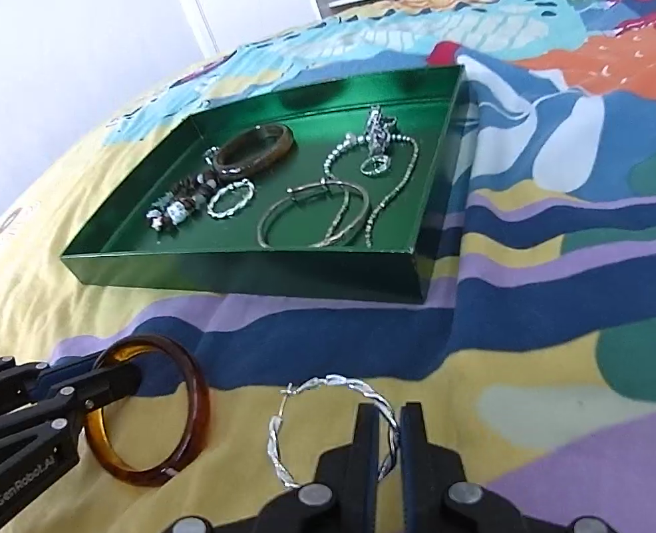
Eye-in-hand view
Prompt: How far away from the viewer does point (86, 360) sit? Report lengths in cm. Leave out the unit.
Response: 19

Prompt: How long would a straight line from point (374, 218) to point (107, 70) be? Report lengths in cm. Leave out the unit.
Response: 226

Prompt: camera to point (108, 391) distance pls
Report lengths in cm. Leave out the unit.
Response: 17

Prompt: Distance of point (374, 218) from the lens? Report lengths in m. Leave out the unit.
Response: 0.23

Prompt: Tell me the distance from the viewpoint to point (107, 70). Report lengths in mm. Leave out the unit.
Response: 1799

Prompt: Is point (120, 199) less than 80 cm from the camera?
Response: yes

